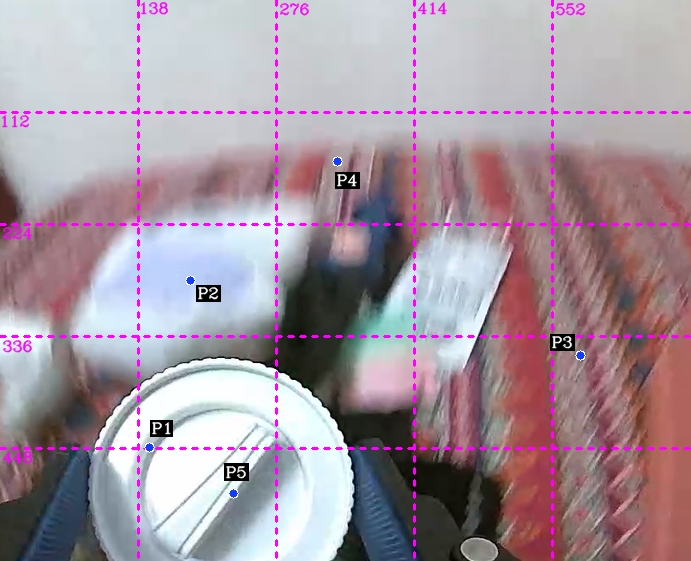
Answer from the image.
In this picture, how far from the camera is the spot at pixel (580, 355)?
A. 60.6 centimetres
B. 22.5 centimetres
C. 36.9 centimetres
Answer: C
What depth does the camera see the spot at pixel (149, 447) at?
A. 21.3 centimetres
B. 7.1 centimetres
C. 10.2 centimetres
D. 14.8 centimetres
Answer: C
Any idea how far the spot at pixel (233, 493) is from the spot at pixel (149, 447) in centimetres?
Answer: 2.1 centimetres
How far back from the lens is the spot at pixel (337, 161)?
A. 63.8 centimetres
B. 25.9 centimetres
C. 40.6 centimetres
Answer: A
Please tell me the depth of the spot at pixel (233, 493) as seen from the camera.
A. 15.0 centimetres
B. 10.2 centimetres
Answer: B
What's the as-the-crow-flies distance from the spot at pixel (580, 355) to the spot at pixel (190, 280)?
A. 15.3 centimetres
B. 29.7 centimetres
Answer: B
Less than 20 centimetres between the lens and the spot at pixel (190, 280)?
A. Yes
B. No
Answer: B
